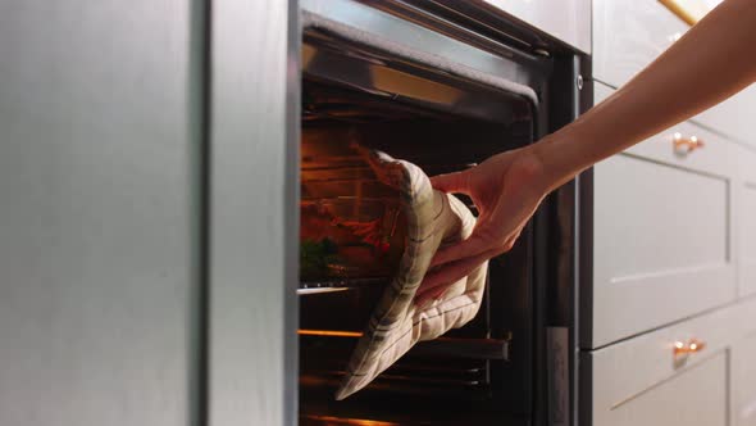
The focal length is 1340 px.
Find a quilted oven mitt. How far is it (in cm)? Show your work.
Location: (413, 267)
Edge pixels: (361, 388), (428, 180)
Apparent size = √((428 − 361)² + (388 − 180)²) = 219 px
Actual size ≈ 21.0 cm
Depth = focal length × actual size / apparent size = 1340 × 21.0 / 219 = 128.5 cm
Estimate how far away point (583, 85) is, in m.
1.58
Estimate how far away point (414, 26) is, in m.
1.29
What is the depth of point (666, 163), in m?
1.82
